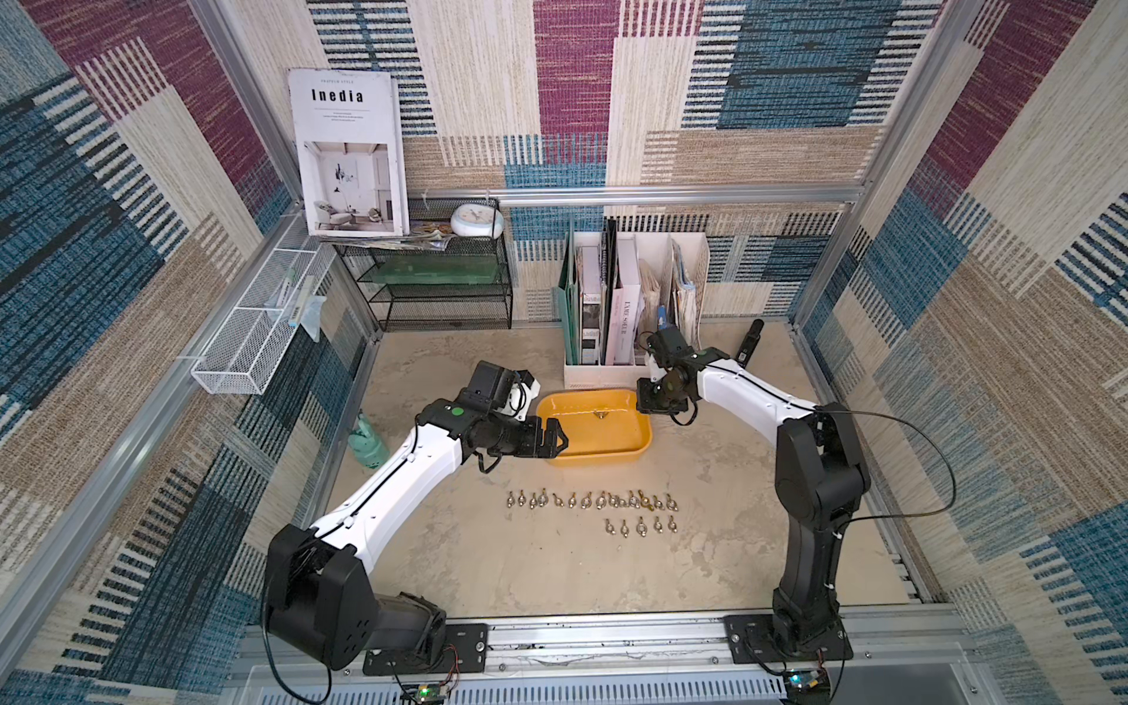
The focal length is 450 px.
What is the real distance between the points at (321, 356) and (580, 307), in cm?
60.6
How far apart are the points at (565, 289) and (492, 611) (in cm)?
60.1
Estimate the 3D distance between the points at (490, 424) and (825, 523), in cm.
44.2
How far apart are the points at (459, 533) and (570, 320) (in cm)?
47.6
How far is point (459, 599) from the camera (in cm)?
80.5
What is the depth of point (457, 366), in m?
1.15
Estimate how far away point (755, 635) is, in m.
0.75
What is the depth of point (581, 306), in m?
0.95
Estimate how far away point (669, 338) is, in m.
0.79
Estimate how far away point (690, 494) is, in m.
0.92
